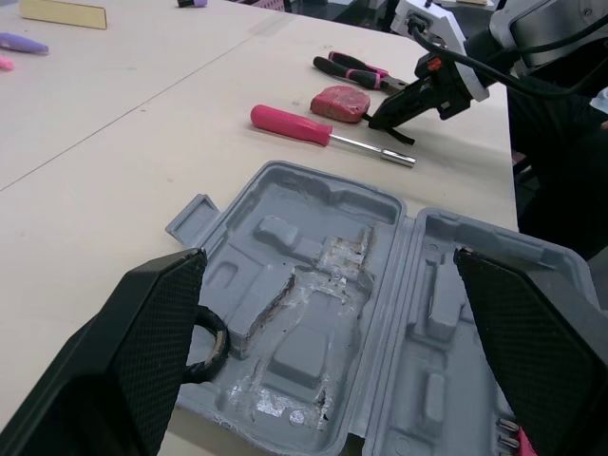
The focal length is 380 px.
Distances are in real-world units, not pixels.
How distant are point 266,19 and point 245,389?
0.68m

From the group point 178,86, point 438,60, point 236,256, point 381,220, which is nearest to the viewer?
point 236,256

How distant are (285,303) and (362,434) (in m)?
0.09

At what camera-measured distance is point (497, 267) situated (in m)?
0.08

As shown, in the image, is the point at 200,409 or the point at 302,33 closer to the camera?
the point at 200,409

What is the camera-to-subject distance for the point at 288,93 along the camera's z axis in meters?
0.46

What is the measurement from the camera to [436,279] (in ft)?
0.78

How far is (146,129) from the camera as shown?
372mm

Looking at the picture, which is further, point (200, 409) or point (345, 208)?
point (345, 208)

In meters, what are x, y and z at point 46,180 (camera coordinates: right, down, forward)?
(-0.211, -0.040, 0.304)

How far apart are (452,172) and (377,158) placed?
2.96 inches

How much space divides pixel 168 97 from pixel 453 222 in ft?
1.10

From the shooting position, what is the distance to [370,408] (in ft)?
0.58

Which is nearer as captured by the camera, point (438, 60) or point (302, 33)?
point (438, 60)

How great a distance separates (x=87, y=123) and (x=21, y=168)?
0.08 m

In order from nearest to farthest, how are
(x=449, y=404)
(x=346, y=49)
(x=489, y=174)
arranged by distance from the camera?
(x=449, y=404), (x=489, y=174), (x=346, y=49)

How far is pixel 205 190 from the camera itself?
0.31 metres

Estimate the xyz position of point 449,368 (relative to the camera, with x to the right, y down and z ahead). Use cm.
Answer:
(8.1, 7.7, 20.4)

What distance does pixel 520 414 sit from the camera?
0.07 metres

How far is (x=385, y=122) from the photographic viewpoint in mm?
401

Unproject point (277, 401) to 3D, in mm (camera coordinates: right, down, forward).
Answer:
(-12, 86, 186)

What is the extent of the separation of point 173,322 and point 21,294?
8.20 inches

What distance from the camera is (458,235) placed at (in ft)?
0.92
